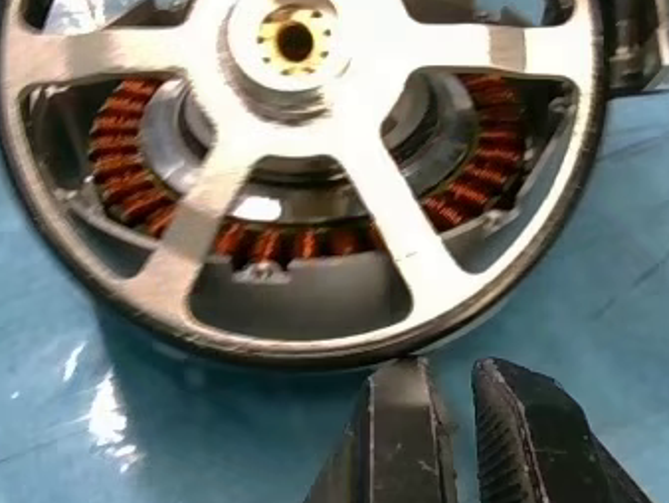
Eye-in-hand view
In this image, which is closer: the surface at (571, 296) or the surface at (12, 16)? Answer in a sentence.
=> The nearer one is the surface at (12, 16).
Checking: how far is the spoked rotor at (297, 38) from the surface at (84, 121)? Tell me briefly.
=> Just about 0.05 meters.
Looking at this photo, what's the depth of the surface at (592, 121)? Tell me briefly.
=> Depth: 0.11 meters.
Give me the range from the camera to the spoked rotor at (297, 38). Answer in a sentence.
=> Its depth is about 0.11 meters.
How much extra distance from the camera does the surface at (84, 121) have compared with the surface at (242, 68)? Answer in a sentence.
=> Depth difference is 0.03 meters.
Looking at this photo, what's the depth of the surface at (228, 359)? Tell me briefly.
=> Around 0.11 meters.
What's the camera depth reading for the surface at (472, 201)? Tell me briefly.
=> Maybe 0.12 meters.
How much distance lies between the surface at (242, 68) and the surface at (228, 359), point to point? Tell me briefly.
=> Estimated: 0.04 meters.
